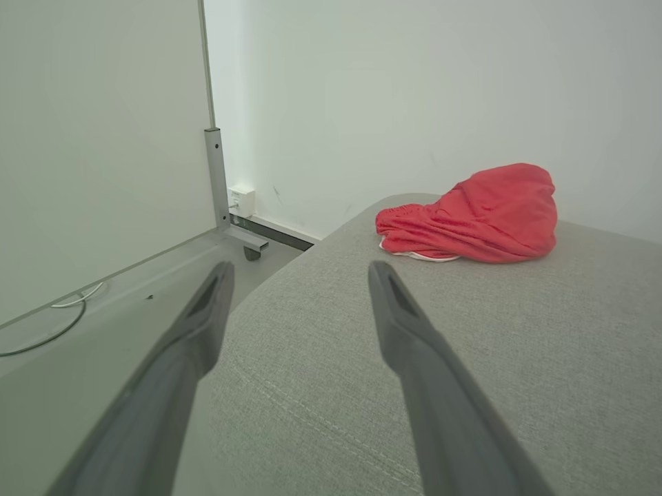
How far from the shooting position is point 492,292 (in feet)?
1.134

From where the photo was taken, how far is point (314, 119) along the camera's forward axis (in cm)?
89.6

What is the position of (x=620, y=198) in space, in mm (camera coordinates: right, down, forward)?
(521, -89, 633)

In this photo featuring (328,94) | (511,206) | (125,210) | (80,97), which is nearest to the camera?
(511,206)

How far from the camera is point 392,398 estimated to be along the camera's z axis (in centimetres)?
25.2

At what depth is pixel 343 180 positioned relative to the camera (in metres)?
0.911

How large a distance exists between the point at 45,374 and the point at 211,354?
782mm

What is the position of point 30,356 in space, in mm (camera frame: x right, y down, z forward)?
(-646, 234, 628)

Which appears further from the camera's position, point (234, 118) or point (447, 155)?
point (234, 118)

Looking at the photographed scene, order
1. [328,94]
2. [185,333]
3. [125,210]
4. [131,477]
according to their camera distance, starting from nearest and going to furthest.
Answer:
[131,477], [185,333], [125,210], [328,94]

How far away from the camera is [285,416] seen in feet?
0.821

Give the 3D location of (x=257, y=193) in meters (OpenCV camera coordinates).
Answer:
(-0.243, -0.182, 1.092)

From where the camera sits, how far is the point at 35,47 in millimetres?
532

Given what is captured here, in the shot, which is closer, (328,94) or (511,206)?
(511,206)

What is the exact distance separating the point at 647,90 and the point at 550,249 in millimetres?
403

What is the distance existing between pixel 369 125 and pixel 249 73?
40.0cm

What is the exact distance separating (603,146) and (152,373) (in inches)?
31.01

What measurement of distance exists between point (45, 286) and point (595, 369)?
2.970ft

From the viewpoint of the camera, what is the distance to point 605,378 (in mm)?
262

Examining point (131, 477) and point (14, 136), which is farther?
point (14, 136)

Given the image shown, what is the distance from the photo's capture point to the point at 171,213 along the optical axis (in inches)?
33.74

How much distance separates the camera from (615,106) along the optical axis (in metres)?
0.596

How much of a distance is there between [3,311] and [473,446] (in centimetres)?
87.6
